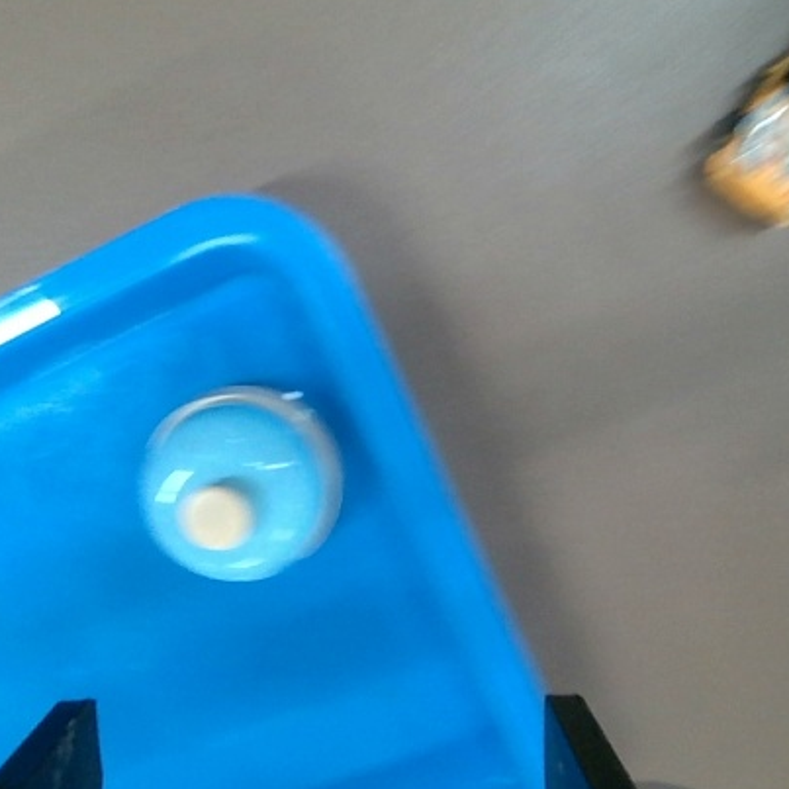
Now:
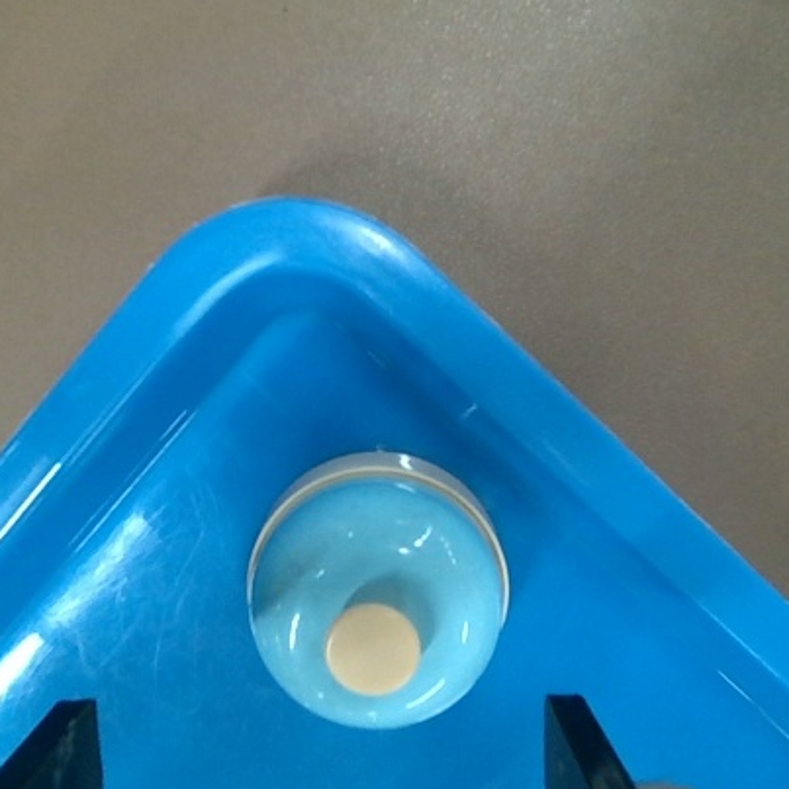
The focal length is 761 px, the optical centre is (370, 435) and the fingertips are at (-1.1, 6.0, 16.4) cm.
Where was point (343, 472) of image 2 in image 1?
[248, 397]
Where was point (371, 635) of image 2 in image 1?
[222, 510]
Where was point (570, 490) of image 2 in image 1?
[392, 474]
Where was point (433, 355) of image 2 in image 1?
[333, 347]
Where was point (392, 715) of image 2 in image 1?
[213, 568]
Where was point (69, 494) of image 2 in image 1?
[55, 334]
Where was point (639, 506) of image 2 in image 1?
[429, 502]
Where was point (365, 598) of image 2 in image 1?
[229, 485]
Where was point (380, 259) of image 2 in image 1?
[326, 271]
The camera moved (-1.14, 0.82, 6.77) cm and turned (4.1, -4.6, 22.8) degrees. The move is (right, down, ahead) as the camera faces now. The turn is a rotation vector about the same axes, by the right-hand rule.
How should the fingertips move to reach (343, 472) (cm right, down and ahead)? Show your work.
Same point in image 1: (248, 397)
Lens distortion: small
Without the rotation = (248, 397) rotated by (-4.1, 4.6, -22.8) degrees = (314, 488)
Parallax in x = 314 - 343 = -29 px
Pixels from centre = 314 - 370 = -56 px
Depth = (focal length * move right - pixels from centre * move ahead) / parallax = (761 * (-1.14) - (-56) * 6.77) / (-29) = (-867.54 - (-379.12)) / (-29) = -488.42 / (-29) = 16.8 cm
Right of the camera = (x - centre x) * depth / focal length = (343 - 370) * 16.8 / 761 = -0.6 cm
Down from the camera = (y - centre y) * depth / focal length = (472 - 435) * 16.8 / 761 = 0.8 cm
Offset = (right, down, depth) - fingertips = (-0.6, 0.8, 16.8) - (-1.1, 6.0, 16.4) = (0.5, -5.2, 0.4) cm
Between the fingers? no
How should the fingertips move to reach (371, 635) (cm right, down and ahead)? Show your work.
Same point in image 1: (222, 510)
Lens distortion: small
Without the rotation = (222, 510) rotated by (-4.1, 4.6, -22.8) degrees = (333, 603)
Parallax in x = 333 - 371 = -38 px
Pixels from centre = 333 - 370 = -37 px
Depth = (focal length * move right - pixels from centre * move ahead) / parallax = (761 * (-1.14) - (-37) * 6.77) / (-38) = (-867.54 - (-250.49)) / (-38) = -617.05 / (-38) = 16.2 cm
Right of the camera = (x - centre x) * depth / focal length = (371 - 370) * 16.2 / 761 = 0.0 cm
Down from the camera = (y - centre y) * depth / focal length = (635 - 435) * 16.2 / 761 = 4.3 cm
Offset = (right, down, depth) - fingertips = (0.0, 4.3, 16.2) - (-1.1, 6.0, 16.4) = (1.1, -1.7, -0.2) cm
Between the fingers? maybe
